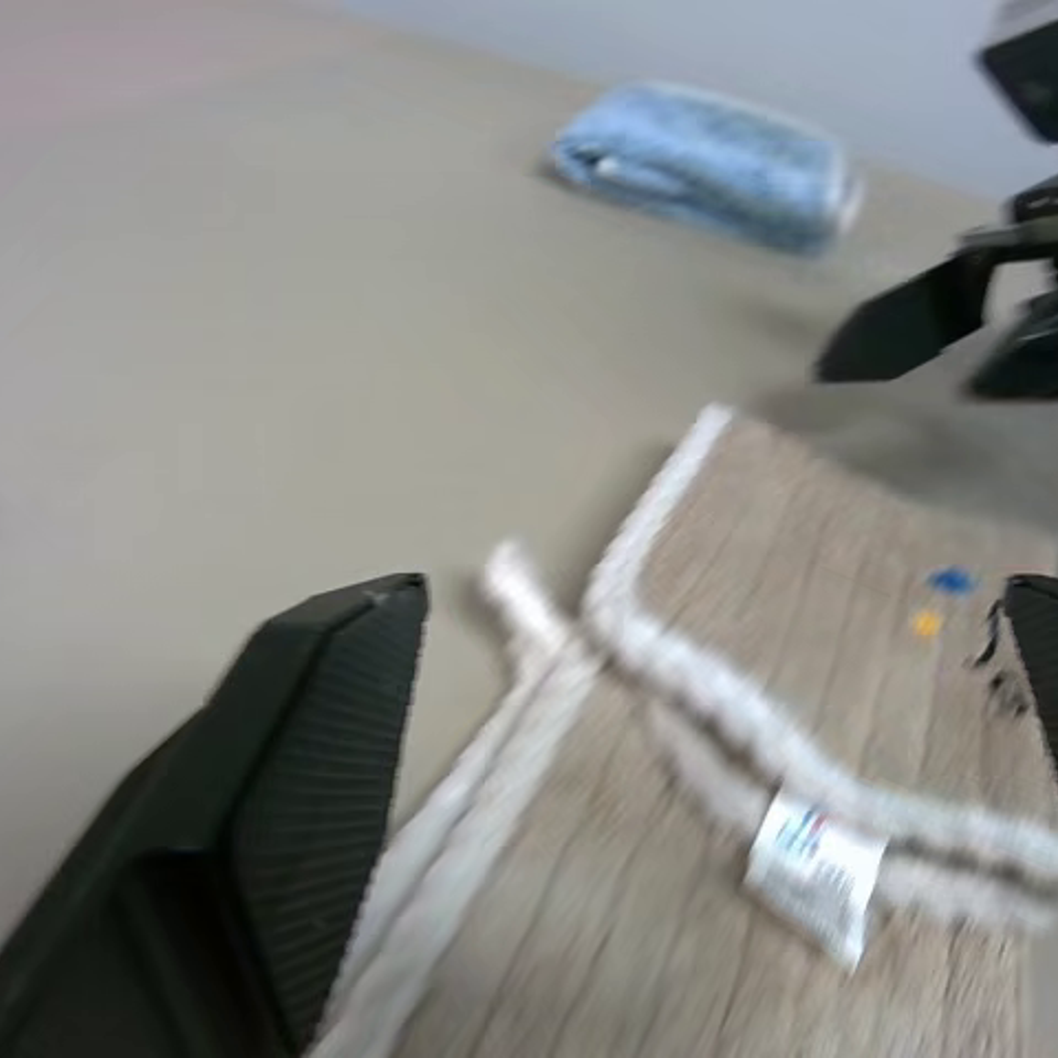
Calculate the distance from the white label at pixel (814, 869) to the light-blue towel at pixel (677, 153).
39.6 cm.
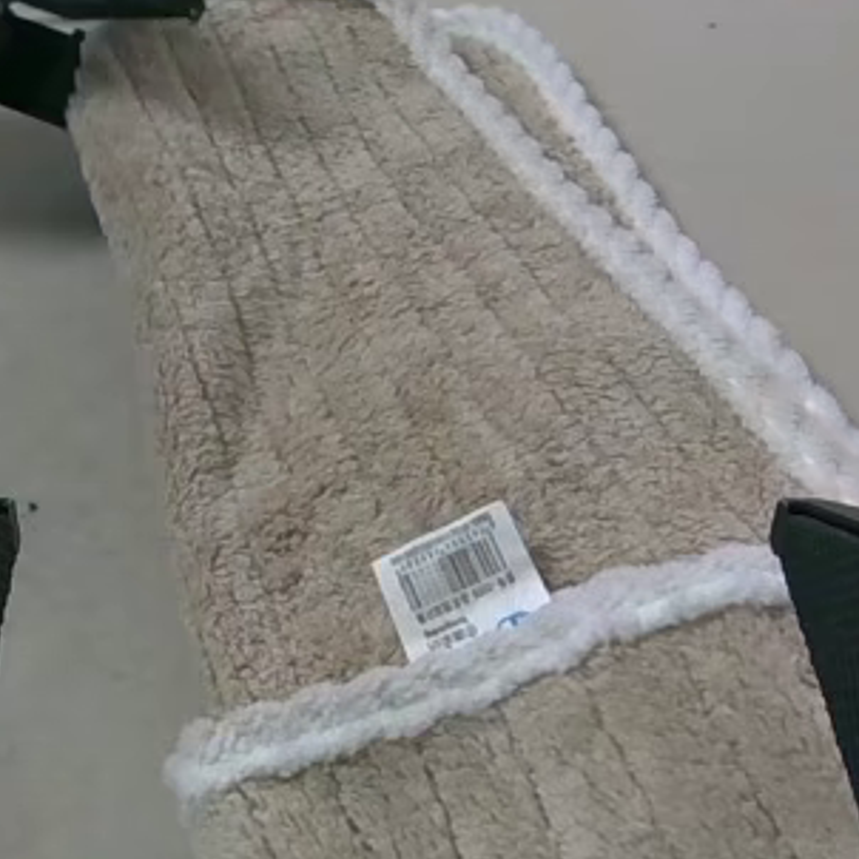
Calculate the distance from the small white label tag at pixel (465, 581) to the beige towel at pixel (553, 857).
4.7 cm.
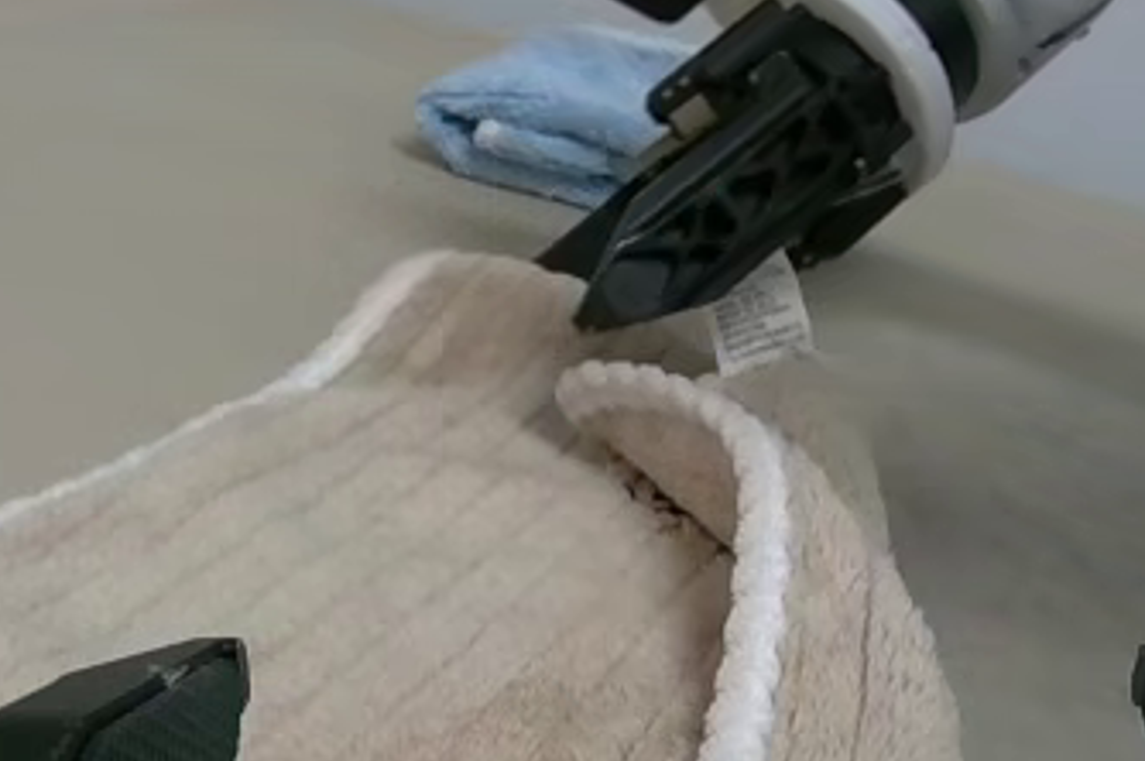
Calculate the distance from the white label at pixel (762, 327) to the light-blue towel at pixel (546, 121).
20.3 cm.
